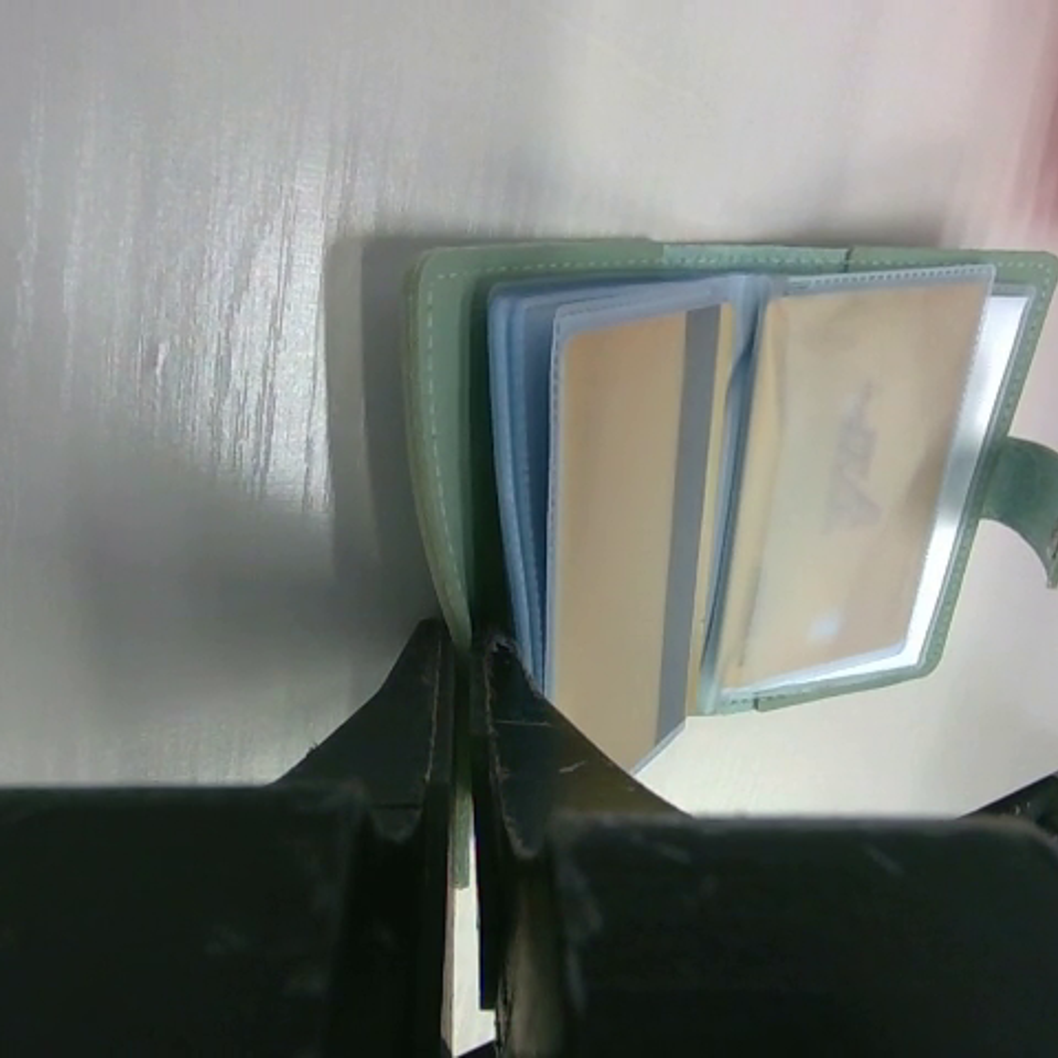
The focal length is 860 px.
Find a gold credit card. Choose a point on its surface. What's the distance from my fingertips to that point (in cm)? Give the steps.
Where the fingertips would meet: pixel (466, 641), depth ≈ 14.9 cm
Gold credit card: pixel (862, 364), depth ≈ 16.4 cm
Forward = object depth - fingertip depth = 16.4 - 14.9 = 1.5 cm
Right of the fingertips ≈ 7.6 cm
Down from the fingertips ≈ -5.1 cm
Straight-line distance = √(forward² + right² + down²) = √(1.5² + 7.6² + (-5.1)²) = 9.3 cm
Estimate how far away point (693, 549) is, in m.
0.158
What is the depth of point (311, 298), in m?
0.117
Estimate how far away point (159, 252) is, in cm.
10.4
